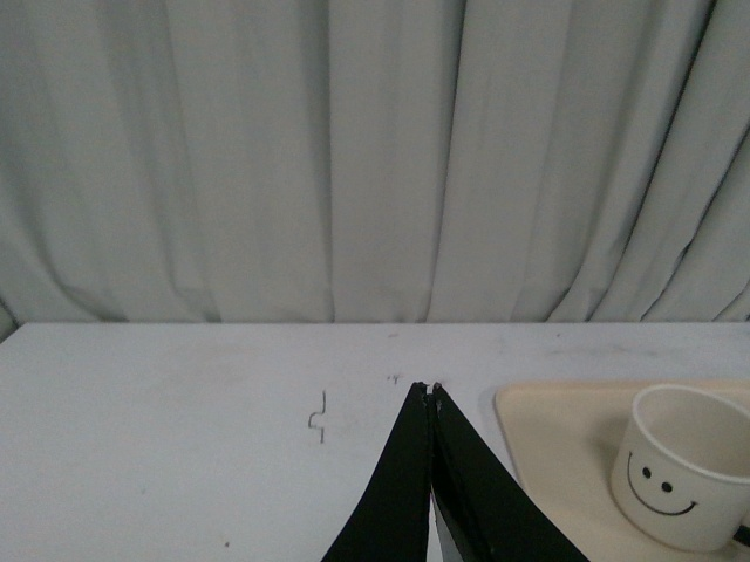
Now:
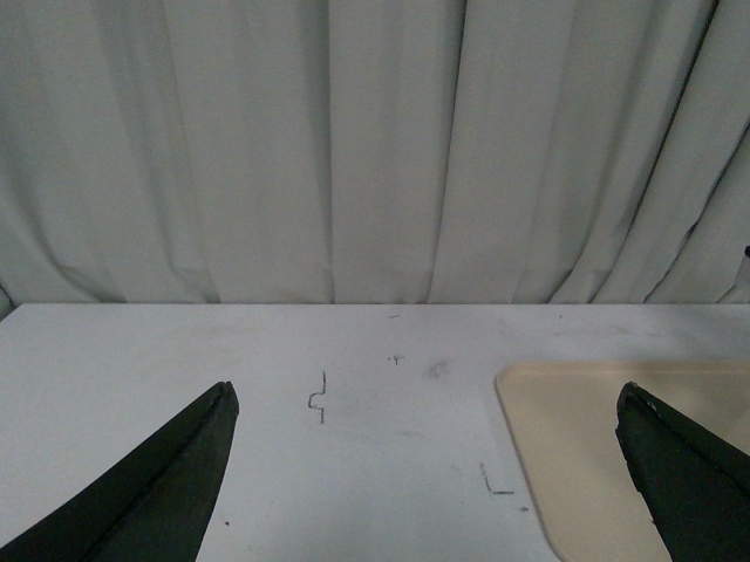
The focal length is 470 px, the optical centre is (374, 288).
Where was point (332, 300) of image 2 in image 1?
[332, 319]
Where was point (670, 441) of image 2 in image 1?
on the gripper
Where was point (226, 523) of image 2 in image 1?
[226, 545]
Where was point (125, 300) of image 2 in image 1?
[127, 319]
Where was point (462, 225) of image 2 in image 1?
[460, 245]
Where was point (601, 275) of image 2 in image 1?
[598, 294]
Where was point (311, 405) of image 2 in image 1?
[311, 425]
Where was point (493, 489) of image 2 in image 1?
hidden
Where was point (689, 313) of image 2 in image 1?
[686, 331]
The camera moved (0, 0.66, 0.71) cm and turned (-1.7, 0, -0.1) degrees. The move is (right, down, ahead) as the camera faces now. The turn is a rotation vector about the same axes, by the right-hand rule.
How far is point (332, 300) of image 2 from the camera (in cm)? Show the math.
Same point in image 1: (332, 319)
Lens distortion: small
With the camera's turn undone = (332, 319) rotated by (1.7, 0, 0.1) degrees = (332, 305)
Shift in y = 305 − 300 = 5 px, too small to triangulate
Estimated depth ≈ 59.5 cm
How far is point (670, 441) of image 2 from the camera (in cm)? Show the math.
Same point in image 1: it moves with the camera, so can't triangulate
Estimated depth ≈ 8.3 cm
